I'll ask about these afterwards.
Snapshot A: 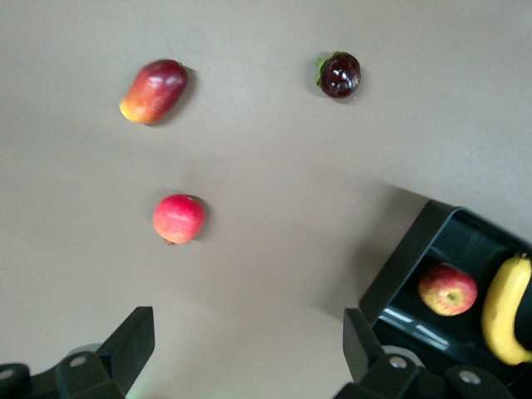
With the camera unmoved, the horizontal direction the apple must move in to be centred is left.
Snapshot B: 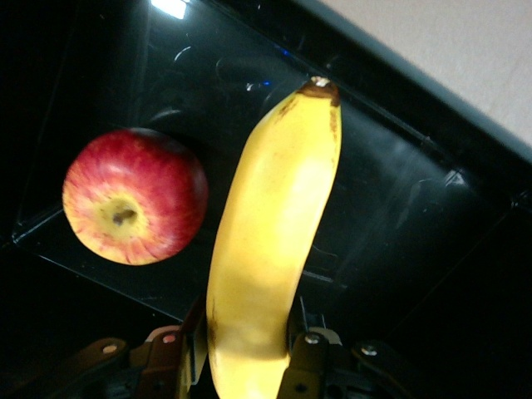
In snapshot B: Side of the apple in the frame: left.
